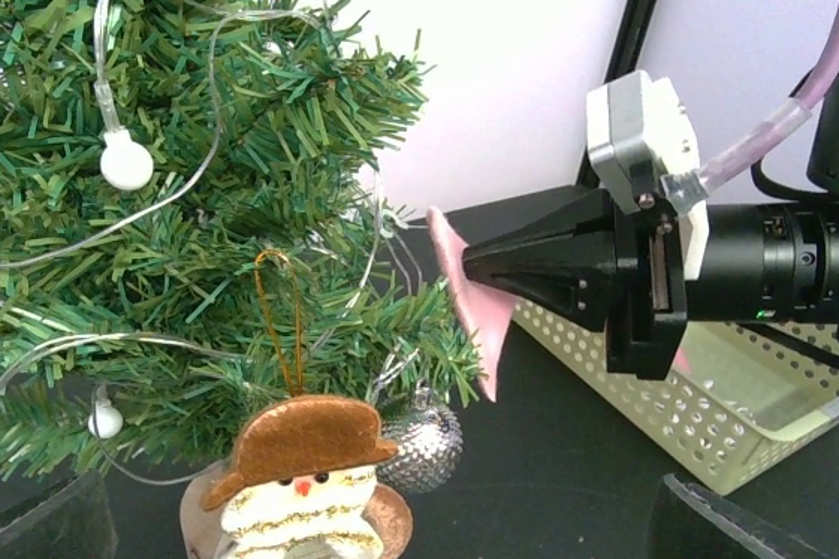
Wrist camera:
Which direction, as seen by the camera, would carry the silver glitter ball toward the snowman ornament rather than away from it: left or right?
Answer:
left
If the silver glitter ball is tapped gently on its right side as the camera sees it, so it shifts a bit, are the snowman ornament and the silver glitter ball further apart or closer together afterwards?
Answer:
closer together
